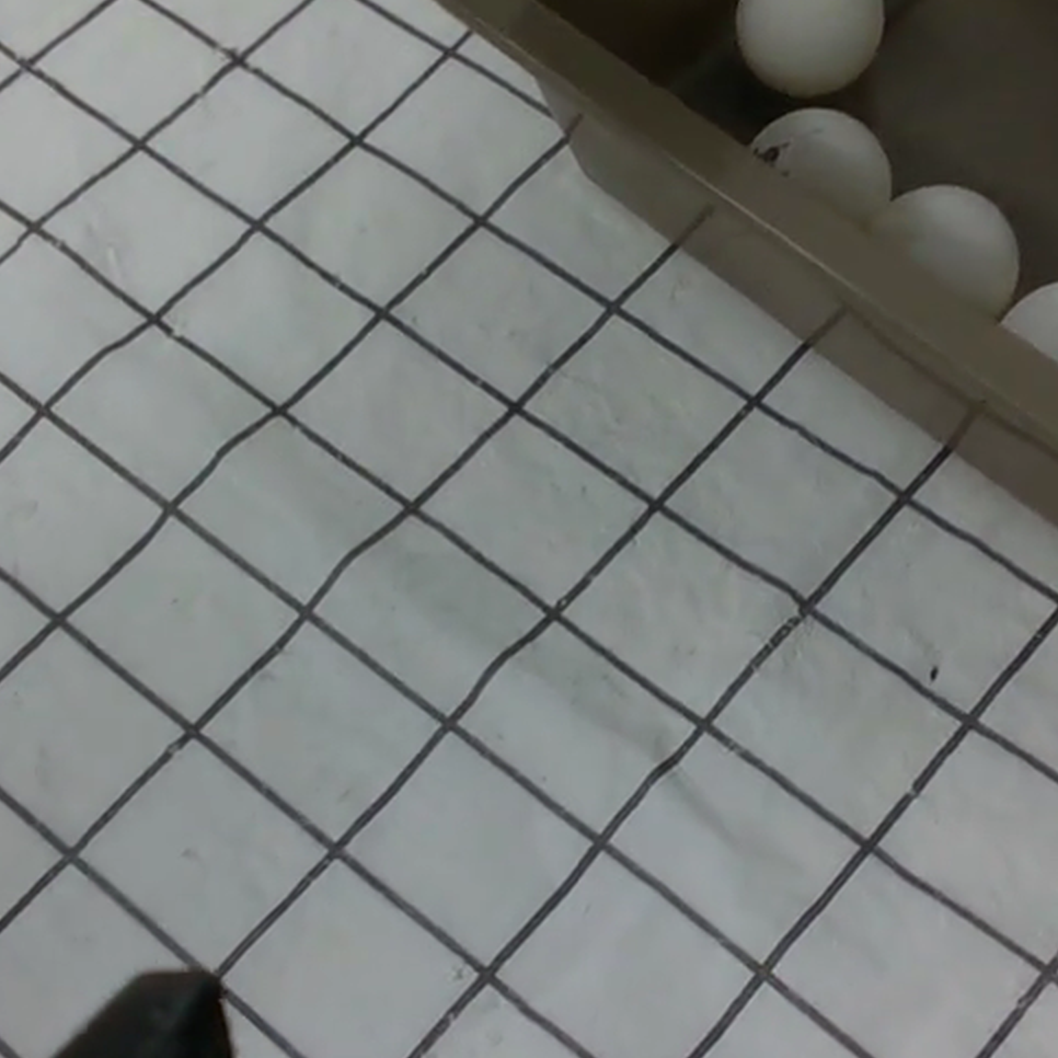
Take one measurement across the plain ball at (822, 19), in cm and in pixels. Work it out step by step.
Actual span ≈ 4.0 cm
Endpoints: (737, 19), (883, 19)
Span in the image = 883 − 737 = 146 px
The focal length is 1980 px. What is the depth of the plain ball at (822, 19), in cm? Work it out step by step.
Depth = focal length × actual span / span in the image = 1980 × 4.0 / 146 = 54.2 cm
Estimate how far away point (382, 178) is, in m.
0.551
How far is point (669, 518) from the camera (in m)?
0.496
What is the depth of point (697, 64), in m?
0.563
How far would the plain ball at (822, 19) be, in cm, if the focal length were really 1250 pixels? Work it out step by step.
Depth = focal length × actual span / span in the image = 1250 × 4.0 / 146 = 34.2 cm
